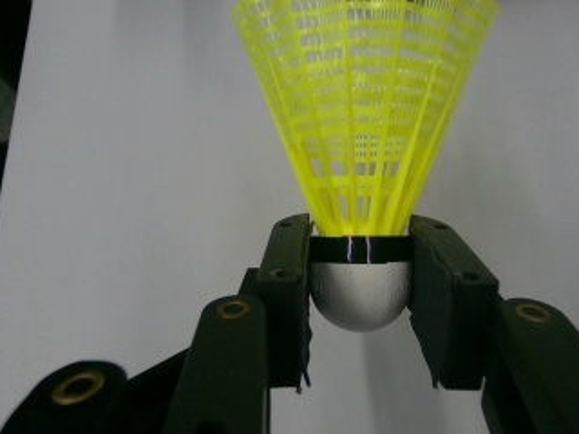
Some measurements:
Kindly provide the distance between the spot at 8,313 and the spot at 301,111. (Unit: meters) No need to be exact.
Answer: ~0.16 meters
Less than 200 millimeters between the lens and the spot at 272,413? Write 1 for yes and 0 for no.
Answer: 1
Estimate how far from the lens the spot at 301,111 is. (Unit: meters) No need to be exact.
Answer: ~0.09 meters
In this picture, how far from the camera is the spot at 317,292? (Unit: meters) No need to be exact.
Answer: ~0.09 meters
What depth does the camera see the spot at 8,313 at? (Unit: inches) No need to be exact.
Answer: ~7 inches
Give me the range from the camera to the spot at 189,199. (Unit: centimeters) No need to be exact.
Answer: ~17 centimeters
